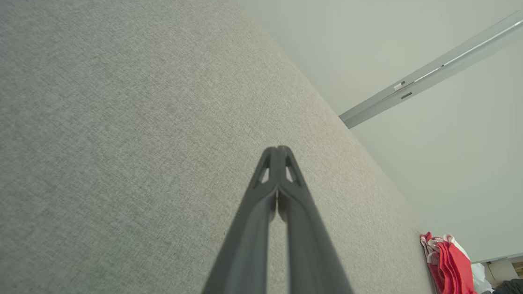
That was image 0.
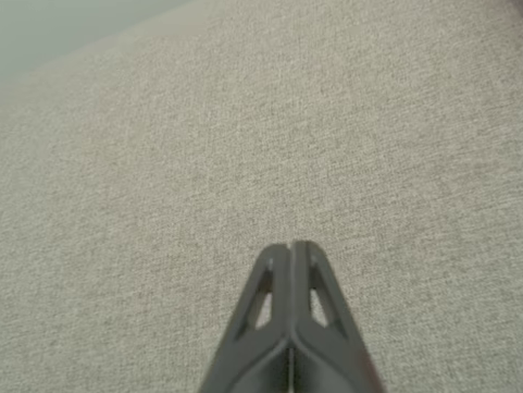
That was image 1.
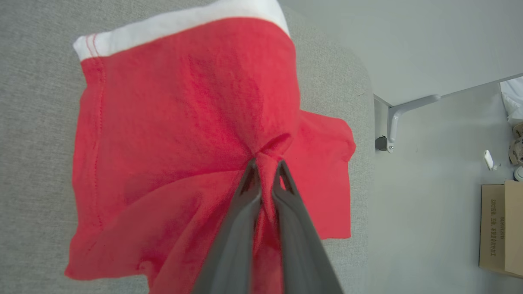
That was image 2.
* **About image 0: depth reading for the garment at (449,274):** 41.6 centimetres
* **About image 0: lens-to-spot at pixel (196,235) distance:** 17.3 centimetres
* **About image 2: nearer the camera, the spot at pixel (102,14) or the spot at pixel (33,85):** The spot at pixel (33,85)
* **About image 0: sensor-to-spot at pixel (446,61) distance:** 61.6 centimetres
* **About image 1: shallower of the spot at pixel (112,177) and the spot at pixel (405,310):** The spot at pixel (405,310)
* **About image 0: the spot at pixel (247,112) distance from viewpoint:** 26.2 centimetres
